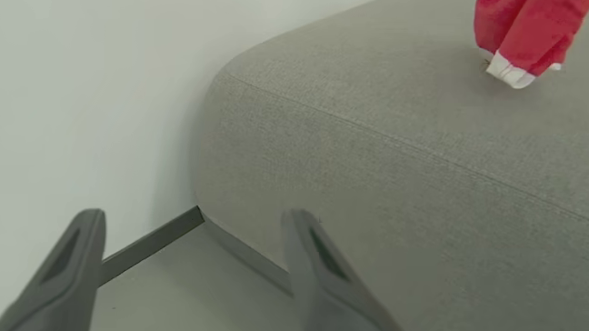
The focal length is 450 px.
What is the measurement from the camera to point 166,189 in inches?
27.15

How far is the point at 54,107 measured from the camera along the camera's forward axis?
1.537ft

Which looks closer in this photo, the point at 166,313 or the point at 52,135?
the point at 52,135

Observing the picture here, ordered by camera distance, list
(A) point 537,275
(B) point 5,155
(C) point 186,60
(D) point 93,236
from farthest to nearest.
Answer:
1. (C) point 186,60
2. (B) point 5,155
3. (A) point 537,275
4. (D) point 93,236

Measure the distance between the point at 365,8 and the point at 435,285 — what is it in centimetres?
47.3

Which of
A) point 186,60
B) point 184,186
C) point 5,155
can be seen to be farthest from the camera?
point 184,186

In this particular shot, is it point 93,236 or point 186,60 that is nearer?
point 93,236

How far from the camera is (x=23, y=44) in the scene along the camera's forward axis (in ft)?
1.34

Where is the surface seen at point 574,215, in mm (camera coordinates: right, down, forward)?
(215, 39, 393)

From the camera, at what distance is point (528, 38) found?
394mm

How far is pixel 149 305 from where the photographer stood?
648 mm

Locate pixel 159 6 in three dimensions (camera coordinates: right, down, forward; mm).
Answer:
(-162, -194, 523)

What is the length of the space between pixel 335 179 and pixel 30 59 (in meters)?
0.34

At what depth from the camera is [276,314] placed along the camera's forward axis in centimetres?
67.2

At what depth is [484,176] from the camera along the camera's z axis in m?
0.42

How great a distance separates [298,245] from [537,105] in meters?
0.44

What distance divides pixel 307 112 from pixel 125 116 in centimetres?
23.8

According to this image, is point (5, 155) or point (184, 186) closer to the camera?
point (5, 155)

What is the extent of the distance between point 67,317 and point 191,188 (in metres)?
0.68

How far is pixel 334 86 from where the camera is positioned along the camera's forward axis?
19.97 inches

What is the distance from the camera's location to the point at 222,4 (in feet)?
1.98

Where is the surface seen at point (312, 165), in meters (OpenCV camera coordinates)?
(0.018, 0.000, 0.502)

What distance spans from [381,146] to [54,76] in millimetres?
353
